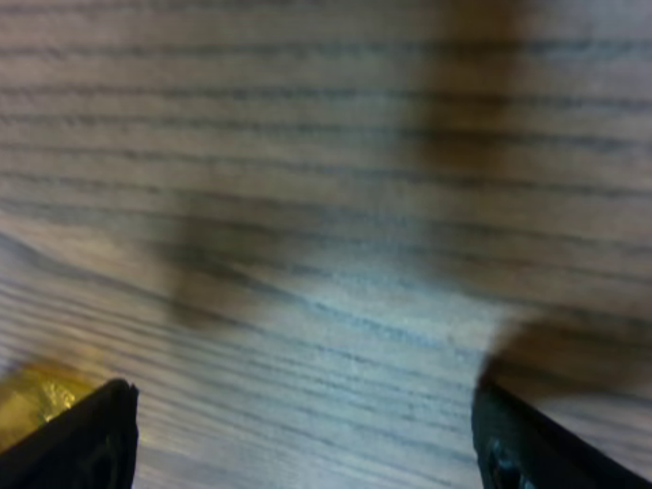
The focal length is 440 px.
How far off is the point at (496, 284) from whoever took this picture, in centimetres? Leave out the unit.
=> 8.4
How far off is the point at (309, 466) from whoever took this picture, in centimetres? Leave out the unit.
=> 12.0
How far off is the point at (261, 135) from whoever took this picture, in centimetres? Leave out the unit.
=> 8.3
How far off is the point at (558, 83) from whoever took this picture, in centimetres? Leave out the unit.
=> 6.8
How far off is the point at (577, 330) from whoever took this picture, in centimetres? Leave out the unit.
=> 8.5
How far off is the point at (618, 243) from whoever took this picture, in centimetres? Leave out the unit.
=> 7.6
